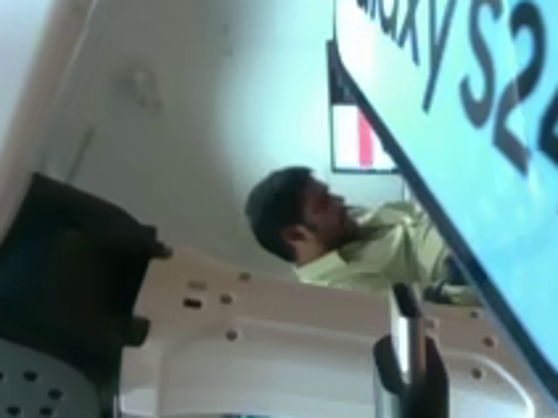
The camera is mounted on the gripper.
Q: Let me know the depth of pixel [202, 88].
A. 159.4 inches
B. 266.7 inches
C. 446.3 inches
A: A
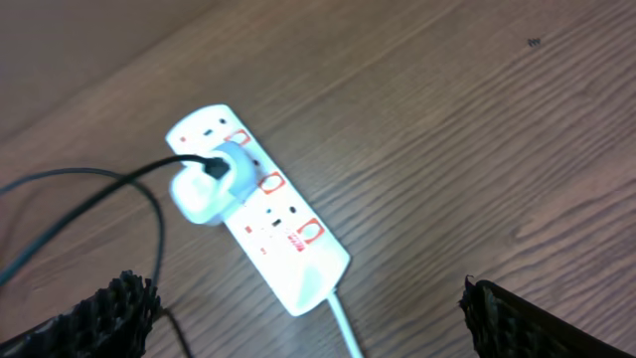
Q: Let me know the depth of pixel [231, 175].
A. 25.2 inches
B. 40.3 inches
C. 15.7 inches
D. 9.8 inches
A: D
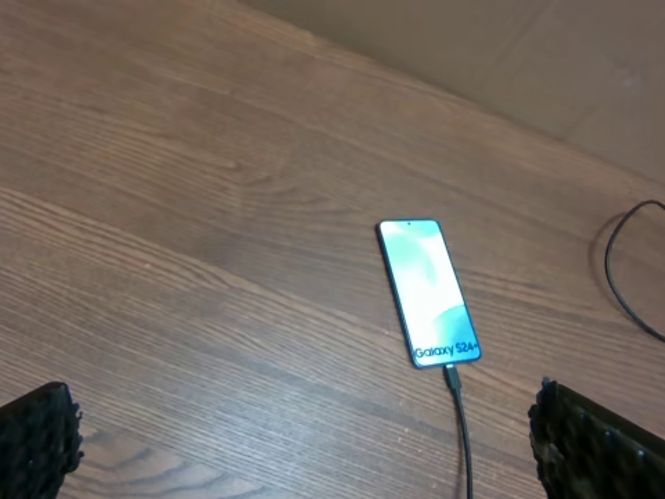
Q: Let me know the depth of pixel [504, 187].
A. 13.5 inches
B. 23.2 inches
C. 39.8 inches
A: B
